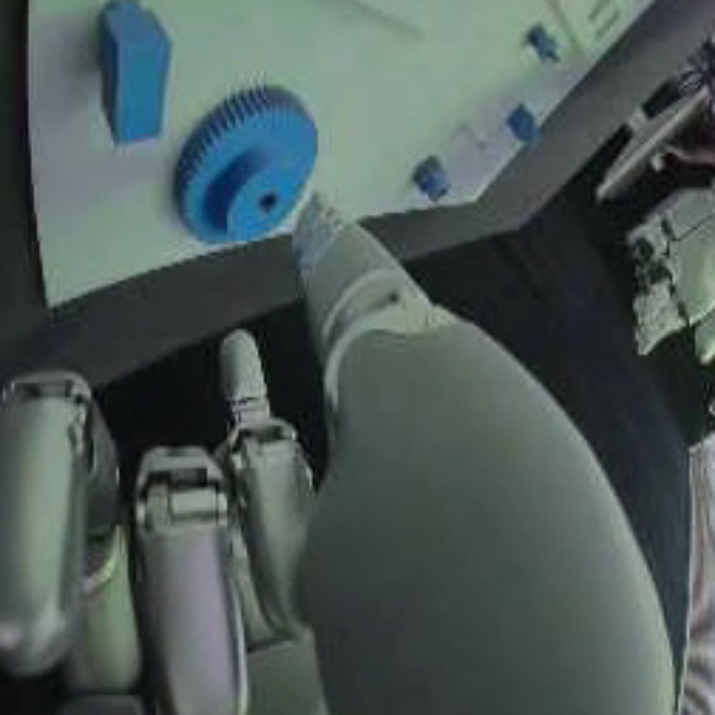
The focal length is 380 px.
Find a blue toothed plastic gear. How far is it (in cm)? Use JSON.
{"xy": [248, 163], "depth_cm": 12.3}
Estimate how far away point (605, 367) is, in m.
1.489
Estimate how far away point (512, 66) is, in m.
0.198
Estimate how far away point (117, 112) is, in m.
0.068
